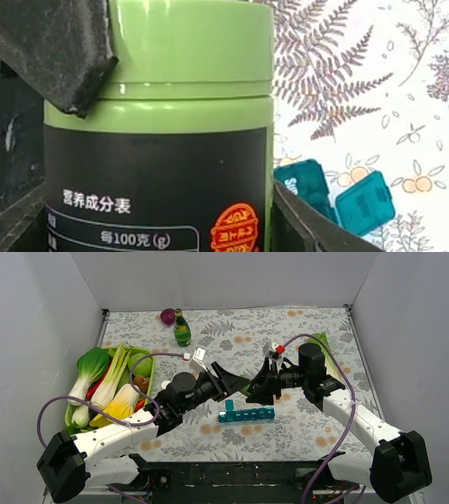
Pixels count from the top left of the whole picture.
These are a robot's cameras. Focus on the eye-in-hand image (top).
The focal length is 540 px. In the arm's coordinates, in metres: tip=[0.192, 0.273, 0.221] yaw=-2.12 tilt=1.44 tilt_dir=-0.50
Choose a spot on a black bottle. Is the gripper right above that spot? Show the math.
Black bottle: at (147, 156)
Spot straight below the gripper: (162, 189)
Gap right in the picture ≈ 0.017 m (as if seen from straight overhead; perspective puts the point's pixel left of the landing spot)
Gap up in the picture ≈ -0.019 m (as if seen from straight overhead; perspective puts the point's pixel above the landing spot)
Picture right, in the arm's axes = (cos(yaw), sin(yaw)) = (cos(-2.12), sin(-2.12)) = (-0.522, -0.853)
Picture up, in the arm's axes = (-sin(yaw), cos(yaw)) = (0.853, -0.522)
Move = gap right × picture right + gap up × picture up = 0.017 × (-0.522, -0.853) + (-0.019) × (0.853, -0.522) = (-0.025, -0.005) m
Target = tip + move = (0.192, 0.273) + (-0.025, -0.005) = (0.167, 0.268) m
Length of the move = √((-0.025)² + (-0.005)²) = 0.025 m
Lined up (within 0.02 m)? 0.025 ≥ 0.02, so no
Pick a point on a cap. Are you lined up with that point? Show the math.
Cap: at (188, 39)
Spot straight below the gripper: (162, 189)
Gap right in the picture ≈ 0.028 m
Gap up in the picture ≈ -0.002 m
Picture right, in the arm's axes = (cos(yaw), sin(yaw)) = (cos(-2.12), sin(-2.12)) = (-0.522, -0.853)
Picture up, in the arm's axes = (-sin(yaw), cos(yaw)) = (0.853, -0.522)
Move = gap right × picture right + gap up × picture up = 0.028 × (-0.522, -0.853) + (-0.002) × (0.853, -0.522) = (-0.016, -0.023) m
Target = tip + move = (0.192, 0.273) + (-0.016, -0.023) = (0.176, 0.250) m
Length of the move = √((-0.016)² + (-0.023)²) = 0.028 m
Lined up (within 0.02 m)? 0.028 ≥ 0.02, so no
